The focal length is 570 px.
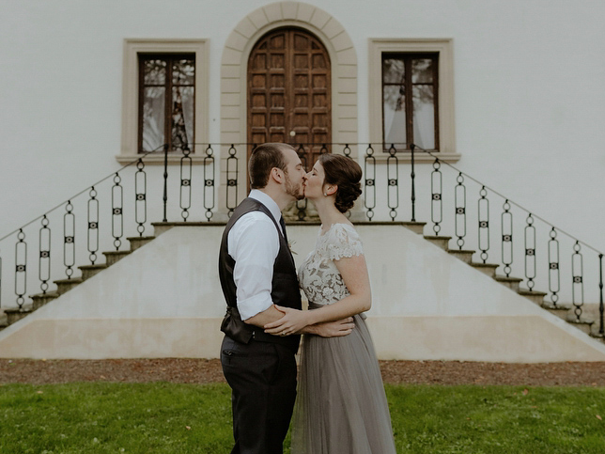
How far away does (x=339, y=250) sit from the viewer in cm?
279

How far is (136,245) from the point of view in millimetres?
7253

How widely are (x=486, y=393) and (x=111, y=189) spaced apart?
6040mm

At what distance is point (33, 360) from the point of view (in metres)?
6.97

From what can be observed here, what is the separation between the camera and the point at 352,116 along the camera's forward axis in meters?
8.90

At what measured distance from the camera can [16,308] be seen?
7.48 meters

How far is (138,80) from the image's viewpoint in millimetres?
9022

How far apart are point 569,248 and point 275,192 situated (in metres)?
7.46

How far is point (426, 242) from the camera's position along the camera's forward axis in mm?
7259

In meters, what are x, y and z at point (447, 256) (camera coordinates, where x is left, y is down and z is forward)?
(-1.85, 0.37, 7.28)

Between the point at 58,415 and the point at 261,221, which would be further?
the point at 58,415

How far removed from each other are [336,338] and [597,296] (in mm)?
7489

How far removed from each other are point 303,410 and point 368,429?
1.13 ft

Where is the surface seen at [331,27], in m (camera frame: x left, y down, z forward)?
(-0.45, -3.15, 8.93)

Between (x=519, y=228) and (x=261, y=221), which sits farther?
(x=519, y=228)

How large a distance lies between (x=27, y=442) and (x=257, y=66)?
6.56 meters

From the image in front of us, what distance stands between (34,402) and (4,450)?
46.2 inches

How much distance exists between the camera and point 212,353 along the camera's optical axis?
23.9 feet

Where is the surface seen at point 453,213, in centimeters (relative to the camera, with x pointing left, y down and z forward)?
(-232, -21, 879)

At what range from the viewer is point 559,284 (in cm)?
870

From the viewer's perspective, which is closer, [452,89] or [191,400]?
[191,400]

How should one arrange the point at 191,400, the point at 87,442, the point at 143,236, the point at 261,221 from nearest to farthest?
the point at 261,221
the point at 87,442
the point at 191,400
the point at 143,236

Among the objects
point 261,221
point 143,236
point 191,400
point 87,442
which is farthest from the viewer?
point 143,236
